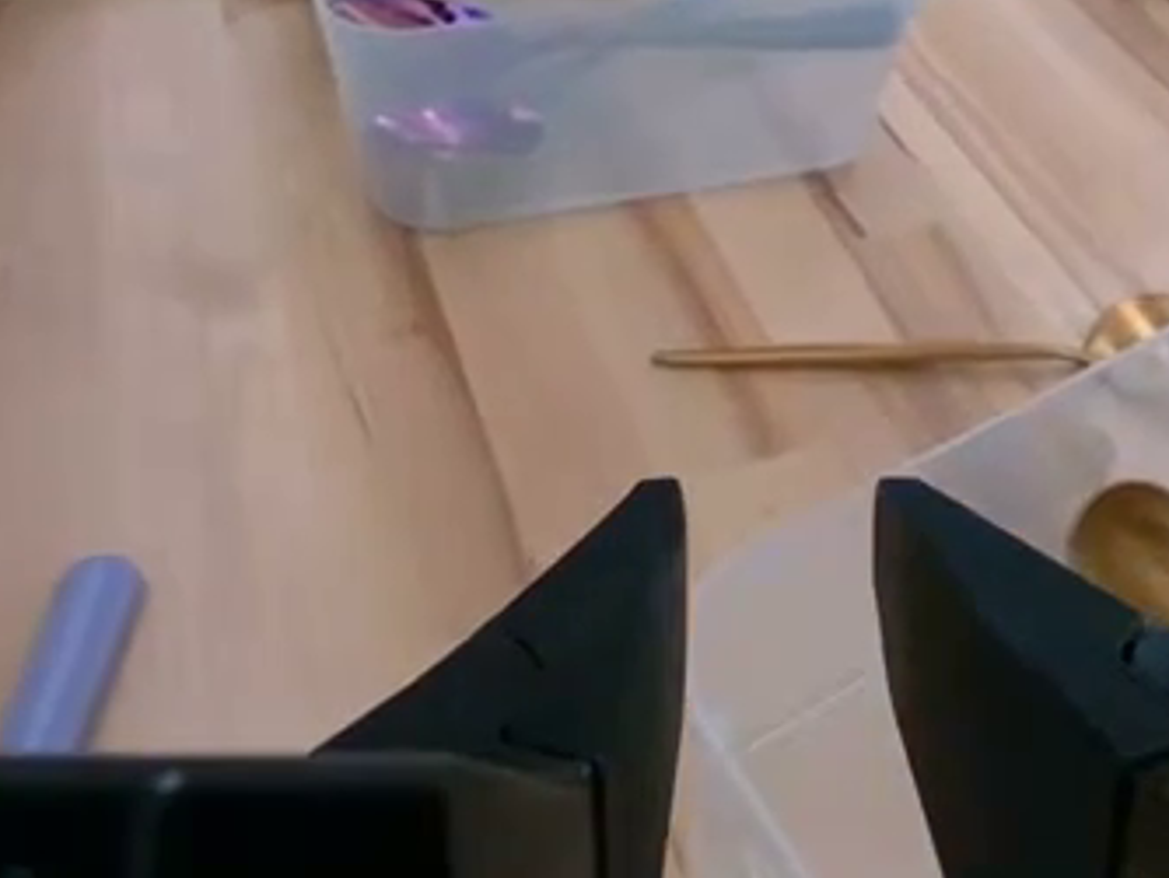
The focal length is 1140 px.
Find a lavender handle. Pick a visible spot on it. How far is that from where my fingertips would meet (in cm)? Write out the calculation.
Where the fingertips would meet: at (800, 518), depth ≈ 10.9 cm
Lavender handle: at (78, 648), depth ≈ 25.6 cm
Ahead = object depth − fingertip depth = 25.6 − 10.9 = 14.7 cm
Right of the fingertips ≈ -14.9 cm
Down from the fingertips ≈ 5.5 cm
Total distance = √(ahead² + right² + down²) = √(14.7² + (-14.9)² + 5.5²) = 21.6 cm
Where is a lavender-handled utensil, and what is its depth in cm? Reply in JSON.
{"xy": [481, 127], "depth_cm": 34.9}
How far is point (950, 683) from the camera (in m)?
0.086
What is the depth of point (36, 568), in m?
0.274
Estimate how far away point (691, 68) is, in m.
0.363
